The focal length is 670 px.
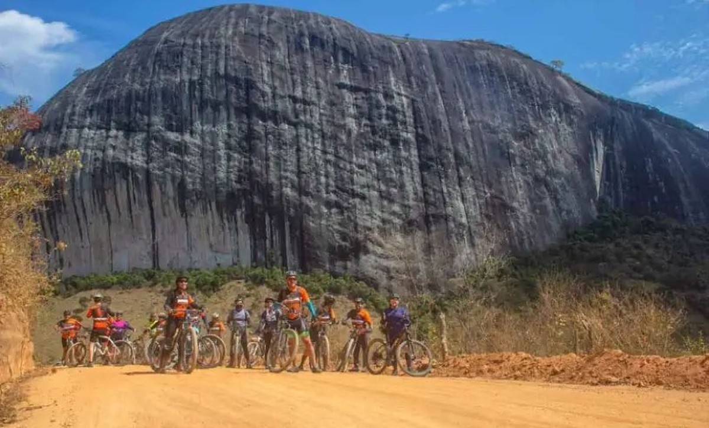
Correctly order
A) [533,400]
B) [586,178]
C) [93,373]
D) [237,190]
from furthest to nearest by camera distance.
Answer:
[586,178] → [237,190] → [93,373] → [533,400]

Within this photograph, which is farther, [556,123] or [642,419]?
[556,123]

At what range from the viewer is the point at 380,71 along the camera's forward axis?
59.7m

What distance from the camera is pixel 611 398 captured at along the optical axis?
8586 mm

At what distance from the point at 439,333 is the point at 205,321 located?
7701mm

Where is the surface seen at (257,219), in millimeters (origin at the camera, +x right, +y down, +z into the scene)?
(-7699, 424, 53781)

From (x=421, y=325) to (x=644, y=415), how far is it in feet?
73.4

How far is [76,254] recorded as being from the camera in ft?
178

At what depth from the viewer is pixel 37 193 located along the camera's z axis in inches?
349

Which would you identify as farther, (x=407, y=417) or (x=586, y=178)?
(x=586, y=178)

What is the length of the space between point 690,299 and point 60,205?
4678 centimetres

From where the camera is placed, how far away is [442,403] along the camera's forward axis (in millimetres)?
8031

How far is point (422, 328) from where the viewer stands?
27578mm

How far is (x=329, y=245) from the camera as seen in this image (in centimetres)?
5328

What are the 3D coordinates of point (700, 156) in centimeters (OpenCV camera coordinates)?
(3621, -606, 7062)

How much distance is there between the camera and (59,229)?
2160 inches

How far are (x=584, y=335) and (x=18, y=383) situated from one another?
1297cm

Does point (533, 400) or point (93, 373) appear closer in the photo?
point (533, 400)

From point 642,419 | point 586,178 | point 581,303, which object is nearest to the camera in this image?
point 642,419

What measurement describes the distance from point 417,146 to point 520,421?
169 feet

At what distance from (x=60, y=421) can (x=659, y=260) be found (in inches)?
1935

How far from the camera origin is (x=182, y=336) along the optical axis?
12133 millimetres

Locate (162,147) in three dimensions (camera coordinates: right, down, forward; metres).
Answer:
(-15.74, -5.41, 55.22)
